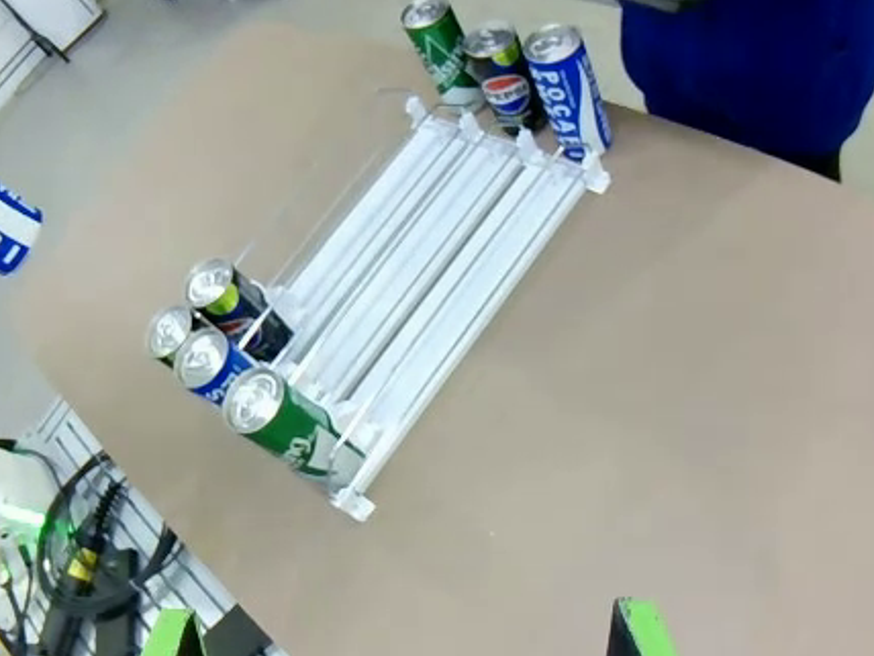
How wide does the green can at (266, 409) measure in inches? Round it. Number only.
2

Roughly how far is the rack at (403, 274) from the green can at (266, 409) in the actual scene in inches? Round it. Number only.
9

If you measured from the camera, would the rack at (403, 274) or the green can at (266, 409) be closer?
green can

